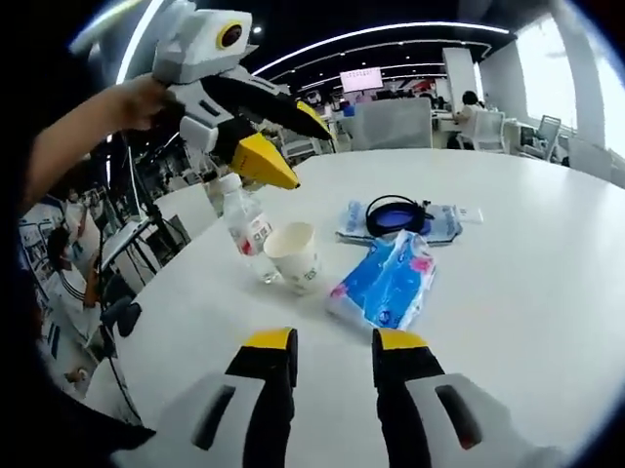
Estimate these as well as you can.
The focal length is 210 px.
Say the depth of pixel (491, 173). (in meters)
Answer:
Around 0.511m
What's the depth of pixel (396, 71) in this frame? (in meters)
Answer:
Around 3.958m
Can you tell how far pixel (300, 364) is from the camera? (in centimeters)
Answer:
Around 20.6cm
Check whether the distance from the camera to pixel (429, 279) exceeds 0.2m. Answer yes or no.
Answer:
Yes
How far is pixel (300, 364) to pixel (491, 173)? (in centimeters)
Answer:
Around 74.9cm
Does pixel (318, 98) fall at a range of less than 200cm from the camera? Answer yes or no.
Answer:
No
